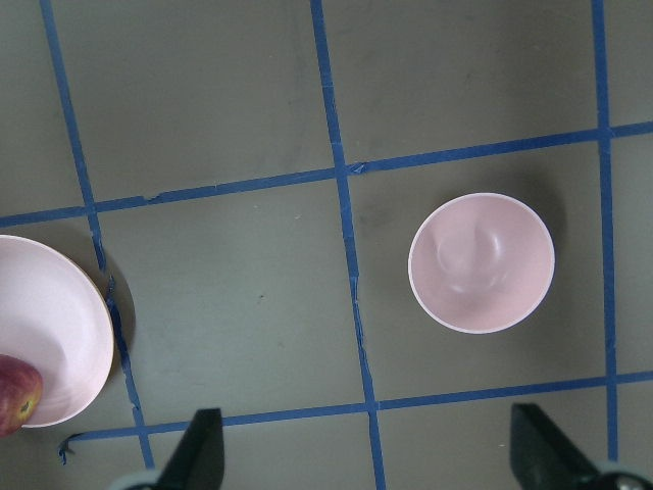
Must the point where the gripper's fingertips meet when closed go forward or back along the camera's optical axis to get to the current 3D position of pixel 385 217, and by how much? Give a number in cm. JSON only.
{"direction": "forward", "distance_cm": 27.5}

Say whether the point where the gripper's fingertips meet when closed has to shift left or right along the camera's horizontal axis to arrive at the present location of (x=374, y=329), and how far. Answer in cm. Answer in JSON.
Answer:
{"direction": "right", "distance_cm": 3.3}

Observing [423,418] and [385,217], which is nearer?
[385,217]

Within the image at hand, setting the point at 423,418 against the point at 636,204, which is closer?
the point at 636,204

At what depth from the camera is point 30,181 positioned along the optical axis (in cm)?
44.4

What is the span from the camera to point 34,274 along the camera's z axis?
453mm

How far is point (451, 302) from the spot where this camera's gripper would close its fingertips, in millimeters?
286

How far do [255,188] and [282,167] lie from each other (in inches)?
1.22

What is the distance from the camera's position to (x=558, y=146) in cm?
41.4

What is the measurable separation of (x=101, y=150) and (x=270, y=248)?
0.588 feet

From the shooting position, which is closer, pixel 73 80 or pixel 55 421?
pixel 73 80

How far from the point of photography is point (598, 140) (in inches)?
16.19

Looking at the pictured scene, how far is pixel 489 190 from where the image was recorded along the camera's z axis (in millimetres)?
427

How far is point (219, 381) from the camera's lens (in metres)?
0.474

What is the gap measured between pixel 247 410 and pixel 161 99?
310 millimetres

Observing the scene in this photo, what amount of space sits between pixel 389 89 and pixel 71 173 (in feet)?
0.987

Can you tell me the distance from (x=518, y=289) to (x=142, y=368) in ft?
1.206

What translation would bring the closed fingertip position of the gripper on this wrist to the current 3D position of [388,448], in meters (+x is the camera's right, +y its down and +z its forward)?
(0.049, 0.147, 0.320)

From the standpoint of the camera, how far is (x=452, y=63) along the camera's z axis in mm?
405

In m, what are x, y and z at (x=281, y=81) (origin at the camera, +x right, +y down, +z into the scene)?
(-0.041, -0.145, 0.414)

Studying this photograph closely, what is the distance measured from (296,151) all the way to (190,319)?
19.2 cm

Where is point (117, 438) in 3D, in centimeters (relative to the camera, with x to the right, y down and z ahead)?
(-21.9, 20.0, 49.3)

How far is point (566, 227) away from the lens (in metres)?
0.429

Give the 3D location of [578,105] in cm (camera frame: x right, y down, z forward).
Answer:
(21.5, -12.1, 40.6)

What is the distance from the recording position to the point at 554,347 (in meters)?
0.452
